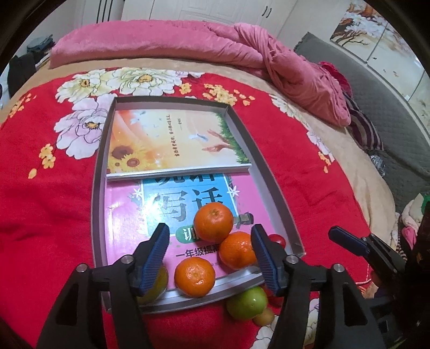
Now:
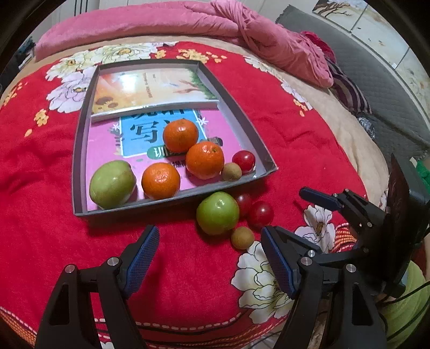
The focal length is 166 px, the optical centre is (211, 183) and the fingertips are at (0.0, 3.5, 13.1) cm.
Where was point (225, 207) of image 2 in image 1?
[257, 304]
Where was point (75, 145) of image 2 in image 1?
[93, 216]
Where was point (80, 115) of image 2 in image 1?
[95, 170]
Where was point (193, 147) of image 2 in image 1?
[228, 239]
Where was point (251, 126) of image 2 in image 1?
[285, 204]
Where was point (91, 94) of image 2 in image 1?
[106, 139]
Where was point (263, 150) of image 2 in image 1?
[294, 233]
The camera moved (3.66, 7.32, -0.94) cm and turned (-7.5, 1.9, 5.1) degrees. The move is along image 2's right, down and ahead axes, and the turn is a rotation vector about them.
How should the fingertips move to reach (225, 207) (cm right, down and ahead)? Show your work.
Match in image 1: (257, 304)
Lens distortion: too large to triangulate
Depth by eye ≈ 14.8 cm
Right of the camera = (x - centre x) × depth / focal length = (225 - 211) × 14.8 / 166 = 1.2 cm
Down from the camera = (y - centre y) × depth / focal length = (207 - 183) × 14.8 / 166 = 2.1 cm
From the fingertips = (right, down, depth) - fingertips = (1.2, 2.1, 14.8) - (0.0, 3.5, 13.1) = (1.2, -1.4, 1.7) cm
Between the fingers? no
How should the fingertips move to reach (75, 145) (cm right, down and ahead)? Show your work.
Match in image 1: (93, 216)
Lens distortion: too large to triangulate
Depth by eye ≈ 13.2 cm
Right of the camera ≈ -14.8 cm
Down from the camera ≈ -4.2 cm
From the fingertips = (right, down, depth) - fingertips = (-14.8, -4.2, 13.2) - (0.0, 3.5, 13.1) = (-14.8, -7.7, 0.1) cm
Between the fingers? no
